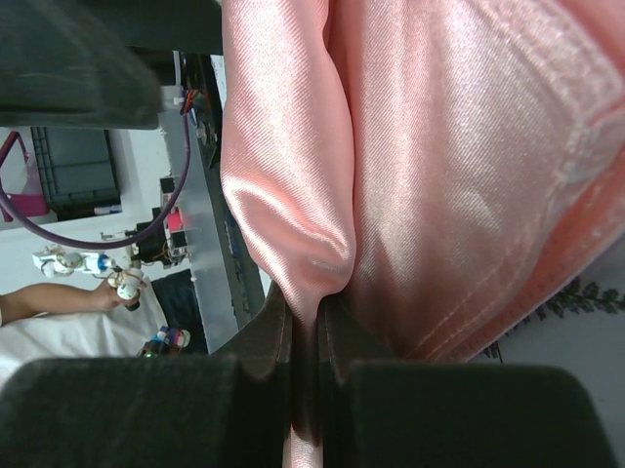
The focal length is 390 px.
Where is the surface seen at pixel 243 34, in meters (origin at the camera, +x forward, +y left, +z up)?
(0.098, 0.018, 0.052)

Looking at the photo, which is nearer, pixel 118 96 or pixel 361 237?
pixel 118 96

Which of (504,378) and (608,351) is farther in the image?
(608,351)

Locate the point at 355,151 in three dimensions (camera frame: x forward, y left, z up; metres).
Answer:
(0.112, -0.013, 0.025)

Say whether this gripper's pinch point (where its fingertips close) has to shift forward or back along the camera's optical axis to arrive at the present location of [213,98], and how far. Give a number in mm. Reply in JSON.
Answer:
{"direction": "forward", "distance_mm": 137}

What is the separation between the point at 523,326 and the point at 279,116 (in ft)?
0.248

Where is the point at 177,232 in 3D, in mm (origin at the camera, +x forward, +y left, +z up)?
(773, 274, 12)

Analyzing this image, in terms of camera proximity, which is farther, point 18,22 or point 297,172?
point 297,172

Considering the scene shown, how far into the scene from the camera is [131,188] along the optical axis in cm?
210.3

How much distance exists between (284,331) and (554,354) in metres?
0.056

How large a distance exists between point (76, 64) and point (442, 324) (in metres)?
0.102

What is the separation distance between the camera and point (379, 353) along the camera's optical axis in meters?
0.079

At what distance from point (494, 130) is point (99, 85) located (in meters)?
0.083

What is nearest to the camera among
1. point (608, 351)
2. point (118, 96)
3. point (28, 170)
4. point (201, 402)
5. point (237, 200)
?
point (201, 402)

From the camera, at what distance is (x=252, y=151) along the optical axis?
10.8 cm

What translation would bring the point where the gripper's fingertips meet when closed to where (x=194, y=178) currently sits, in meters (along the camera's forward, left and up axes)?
(0.308, 0.139, 0.090)

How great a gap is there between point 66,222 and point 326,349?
7.722 ft

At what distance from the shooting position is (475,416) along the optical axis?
3.1cm

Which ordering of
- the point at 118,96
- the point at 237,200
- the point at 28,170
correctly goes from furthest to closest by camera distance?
1. the point at 28,170
2. the point at 237,200
3. the point at 118,96

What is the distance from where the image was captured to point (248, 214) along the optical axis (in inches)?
4.39

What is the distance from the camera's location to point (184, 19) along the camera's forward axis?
153 millimetres

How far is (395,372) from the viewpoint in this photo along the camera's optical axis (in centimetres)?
3.3

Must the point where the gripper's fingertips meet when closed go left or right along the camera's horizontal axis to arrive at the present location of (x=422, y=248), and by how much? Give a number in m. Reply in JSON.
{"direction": "right", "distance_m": 0.029}

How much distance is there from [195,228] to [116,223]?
1783mm

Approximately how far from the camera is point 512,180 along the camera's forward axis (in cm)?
7.1

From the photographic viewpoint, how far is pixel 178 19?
15.3cm

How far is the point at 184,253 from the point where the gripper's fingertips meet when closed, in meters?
0.697
